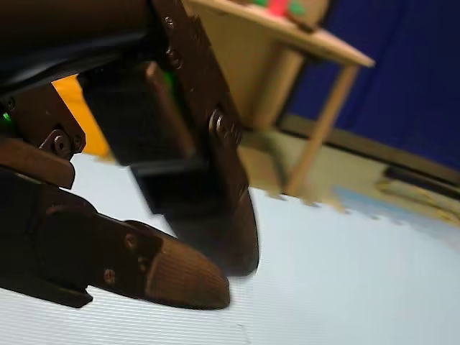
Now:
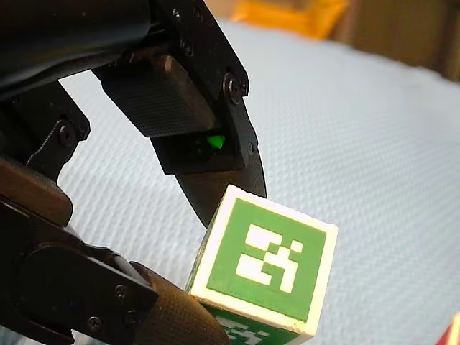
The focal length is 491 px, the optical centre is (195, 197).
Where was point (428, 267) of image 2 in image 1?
out of view
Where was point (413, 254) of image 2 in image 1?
out of view
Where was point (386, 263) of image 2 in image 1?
out of view
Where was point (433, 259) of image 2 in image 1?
out of view
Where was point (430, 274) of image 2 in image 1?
out of view
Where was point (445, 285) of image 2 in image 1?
out of view
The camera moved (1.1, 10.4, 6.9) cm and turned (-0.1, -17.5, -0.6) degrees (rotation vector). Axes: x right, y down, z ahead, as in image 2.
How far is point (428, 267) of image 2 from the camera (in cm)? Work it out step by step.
In image 1: out of view, so can't triangulate
Depth by eye ≈ 26.7 cm
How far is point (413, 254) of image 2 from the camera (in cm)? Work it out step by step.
In image 1: out of view, so can't triangulate
Depth by eye ≈ 27.6 cm
